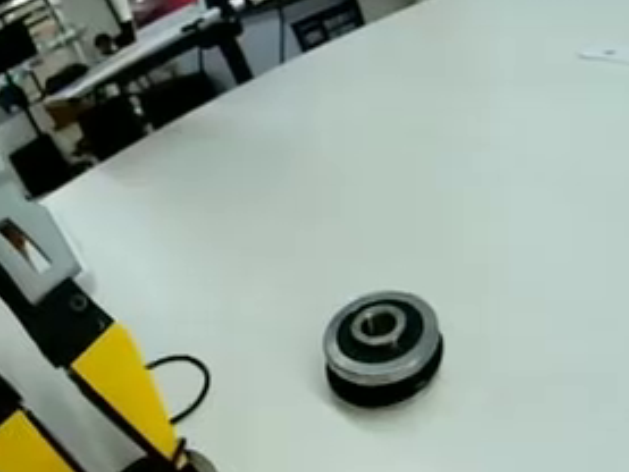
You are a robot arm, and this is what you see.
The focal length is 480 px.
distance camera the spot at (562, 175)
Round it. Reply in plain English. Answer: Looks like 0.25m.
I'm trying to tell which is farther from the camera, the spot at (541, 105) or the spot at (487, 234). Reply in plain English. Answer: The spot at (541, 105) is the more distant one.
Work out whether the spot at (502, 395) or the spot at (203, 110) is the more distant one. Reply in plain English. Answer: The spot at (203, 110) is further.
